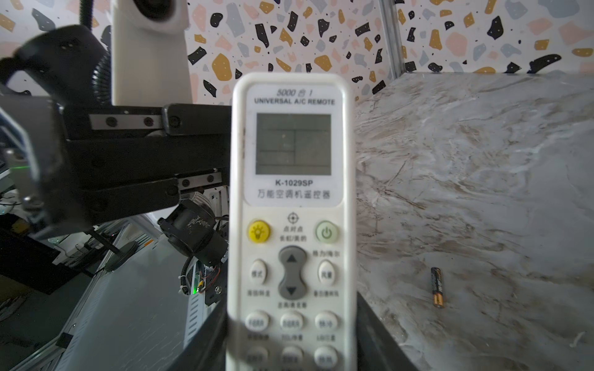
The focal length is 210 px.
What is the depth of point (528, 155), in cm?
31.7
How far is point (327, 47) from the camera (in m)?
0.68
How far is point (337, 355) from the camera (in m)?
0.07
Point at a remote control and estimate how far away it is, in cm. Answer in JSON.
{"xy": [291, 299], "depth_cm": 7.6}
